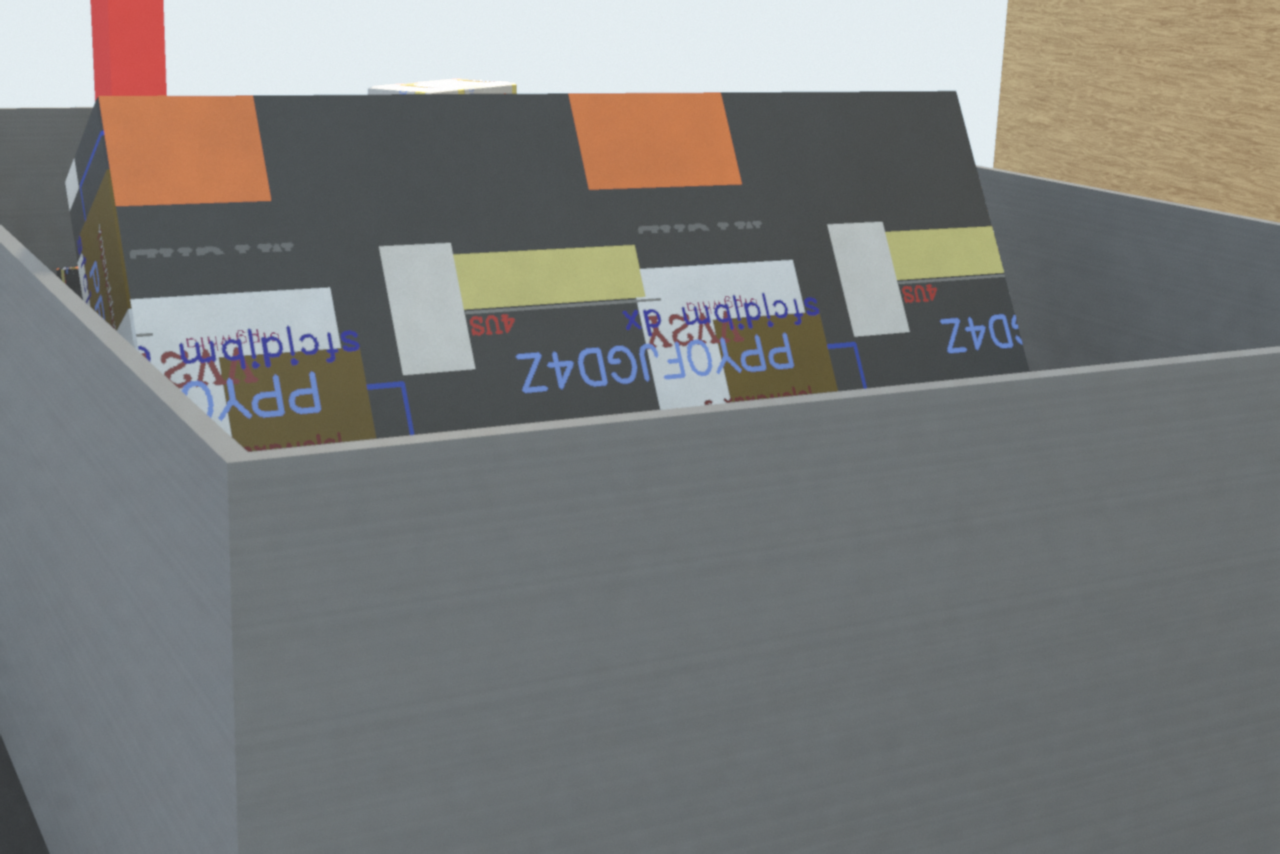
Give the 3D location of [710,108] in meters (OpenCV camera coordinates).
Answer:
(0.023, -0.106, 0.582)

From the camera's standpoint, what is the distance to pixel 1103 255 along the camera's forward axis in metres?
0.660

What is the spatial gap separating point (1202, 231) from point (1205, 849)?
0.874 ft

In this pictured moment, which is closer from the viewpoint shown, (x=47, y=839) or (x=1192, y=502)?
(x=1192, y=502)

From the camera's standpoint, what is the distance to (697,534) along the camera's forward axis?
0.326 meters

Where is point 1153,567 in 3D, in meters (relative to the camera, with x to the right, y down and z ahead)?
(0.114, 0.031, 0.387)

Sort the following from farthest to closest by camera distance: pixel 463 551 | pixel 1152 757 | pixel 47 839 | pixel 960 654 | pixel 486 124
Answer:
pixel 486 124 → pixel 47 839 → pixel 1152 757 → pixel 960 654 → pixel 463 551

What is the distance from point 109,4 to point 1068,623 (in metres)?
3.150

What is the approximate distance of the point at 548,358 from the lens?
53.1cm

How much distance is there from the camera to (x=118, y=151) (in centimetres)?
49.0

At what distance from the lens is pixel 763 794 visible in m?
0.350

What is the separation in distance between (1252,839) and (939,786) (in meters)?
0.105

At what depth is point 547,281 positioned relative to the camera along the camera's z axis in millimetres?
538

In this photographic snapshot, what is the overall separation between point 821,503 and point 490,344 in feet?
0.675

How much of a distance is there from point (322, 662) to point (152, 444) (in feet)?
0.197

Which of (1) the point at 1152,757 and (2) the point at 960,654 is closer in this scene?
(2) the point at 960,654

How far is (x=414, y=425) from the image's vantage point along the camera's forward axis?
1.660 ft

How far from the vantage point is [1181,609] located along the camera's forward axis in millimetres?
394

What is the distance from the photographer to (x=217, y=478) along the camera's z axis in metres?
0.285

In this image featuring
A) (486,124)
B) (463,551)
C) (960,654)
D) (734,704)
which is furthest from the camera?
(486,124)

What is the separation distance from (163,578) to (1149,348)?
42.3 cm

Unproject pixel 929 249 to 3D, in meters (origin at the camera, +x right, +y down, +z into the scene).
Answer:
(0.100, -0.062, 0.607)
